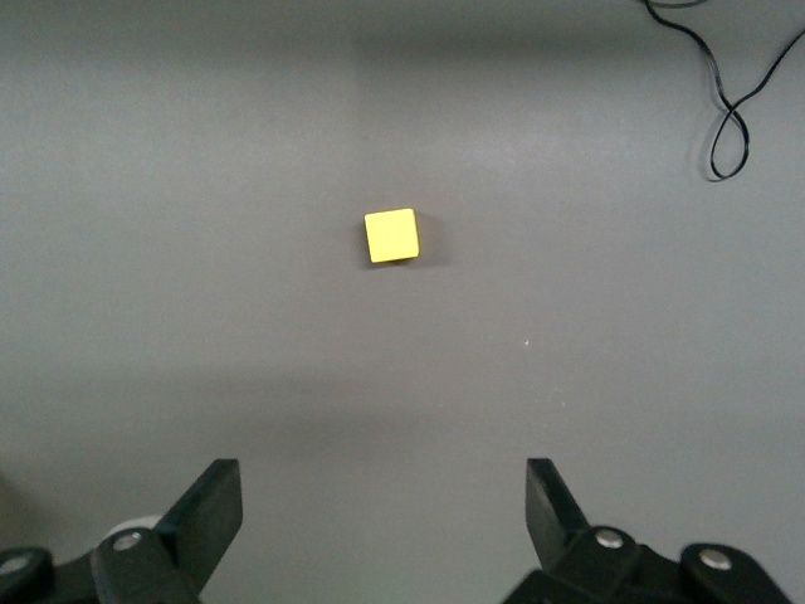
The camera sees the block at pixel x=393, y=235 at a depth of 50.3 cm.
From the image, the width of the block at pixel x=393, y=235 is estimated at 5.2 cm.
